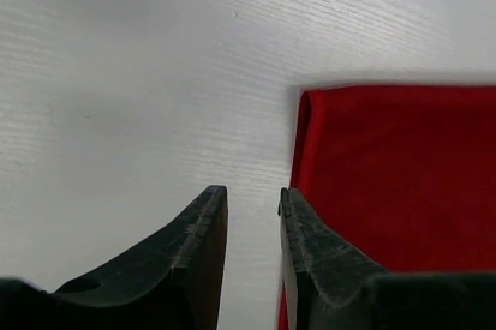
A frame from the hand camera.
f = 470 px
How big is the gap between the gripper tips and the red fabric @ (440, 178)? roughly 189 mm
